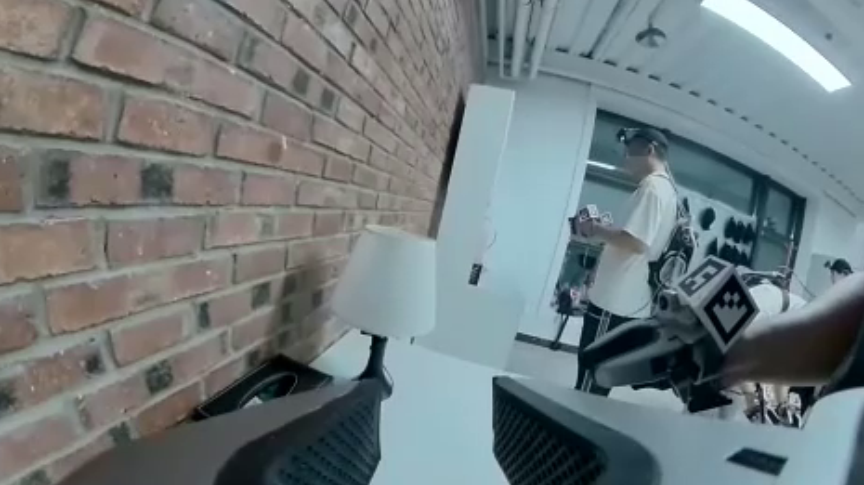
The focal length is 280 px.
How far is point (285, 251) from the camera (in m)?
0.475
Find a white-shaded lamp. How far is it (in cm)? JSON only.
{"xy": [385, 296], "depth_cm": 47.8}
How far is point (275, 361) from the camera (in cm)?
46.9
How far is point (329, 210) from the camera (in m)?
0.592
